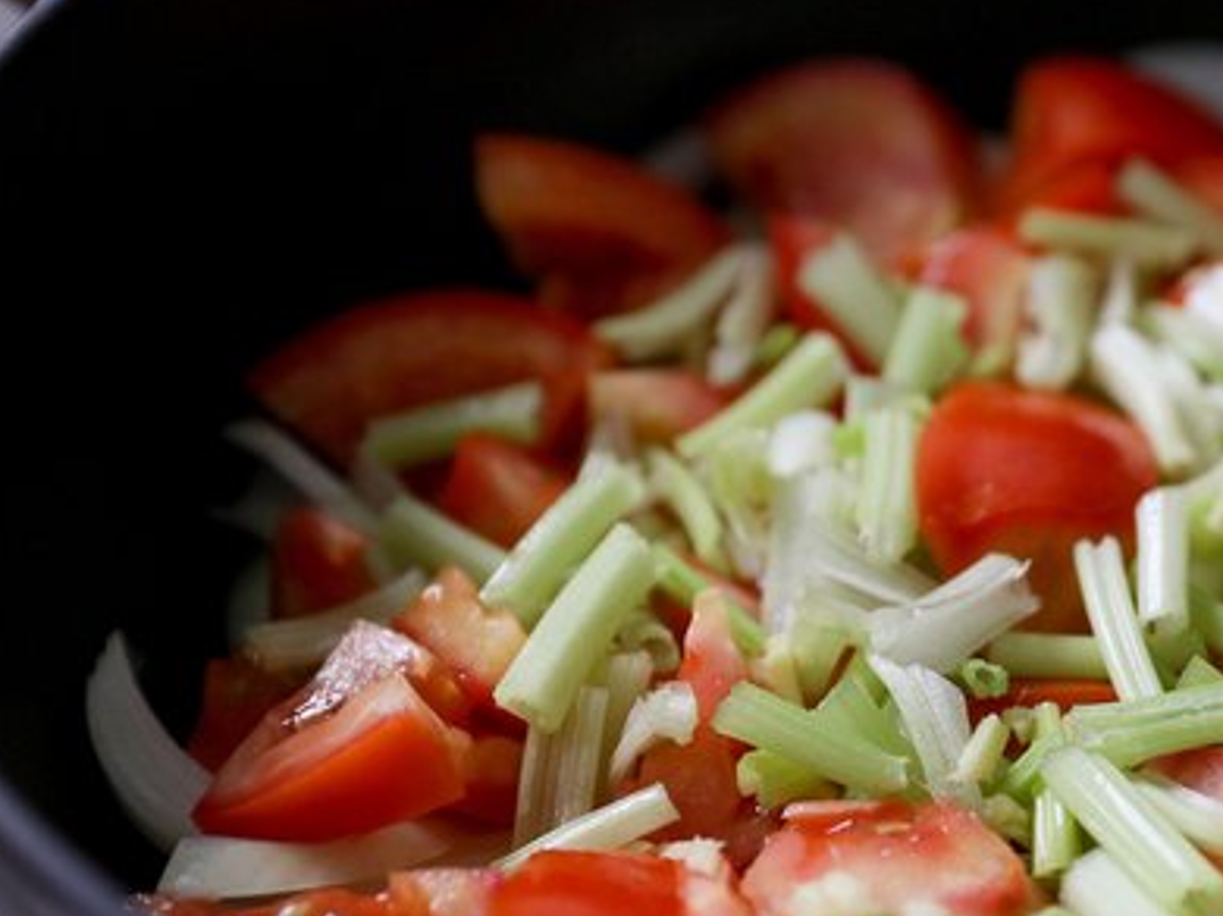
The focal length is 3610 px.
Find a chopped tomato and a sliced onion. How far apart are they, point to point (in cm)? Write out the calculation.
Chopped tomato: pixel (421, 362), depth ≈ 51.7 cm
Sliced onion: pixel (299, 861), depth ≈ 45.0 cm
Difference in the image plane ≈ 6.5 cm
Depth difference = 51.7 - 45.0 = 6.7 cm
Distance = √(difference in the image plane² + depth difference²) = √(6.5² + 6.7²) = 9.3 cm
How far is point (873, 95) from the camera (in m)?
0.56
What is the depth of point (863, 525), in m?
0.49
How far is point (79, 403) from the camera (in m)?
0.49
